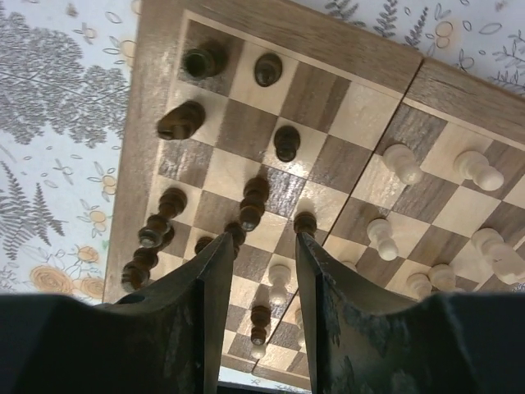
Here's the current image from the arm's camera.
How far does the TCP still need to travel forward to reach the level of the board at <287, 25>? In the gripper's forward direction, the gap from the tips to the board at <287, 25> measures 8.7cm.
Measure the sideways offset of the board at <287, 25> from the jaws. Laterally, the board at <287, 25> lies away from the gripper tips by 1.3cm to the right.
